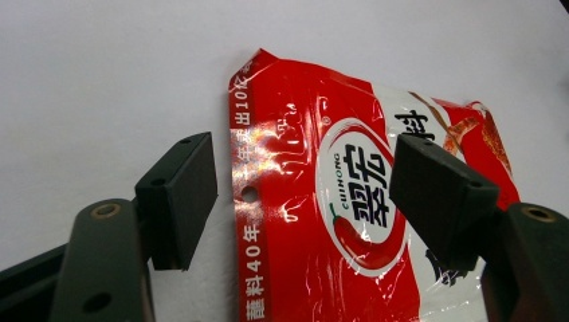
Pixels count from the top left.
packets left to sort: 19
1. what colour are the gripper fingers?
the gripper fingers are black.
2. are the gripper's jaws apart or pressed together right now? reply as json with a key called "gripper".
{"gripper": "apart"}
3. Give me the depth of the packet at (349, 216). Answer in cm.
The packet at (349, 216) sits about 14.7 cm away.
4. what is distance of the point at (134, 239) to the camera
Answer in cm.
Approximately 6.1 cm.
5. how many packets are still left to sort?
there are 19 packets left to sort.
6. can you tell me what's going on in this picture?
a shiny printed packet with chinese writing is lying on a plain pale surface. two dark gripper fingers reach in from the left and right, with the one on the right overlapping part of the packet. nothing else much is in view.
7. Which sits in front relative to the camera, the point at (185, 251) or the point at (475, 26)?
That would be the point at (185, 251).
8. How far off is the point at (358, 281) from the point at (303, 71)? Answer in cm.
My estimate is 11.4 cm.
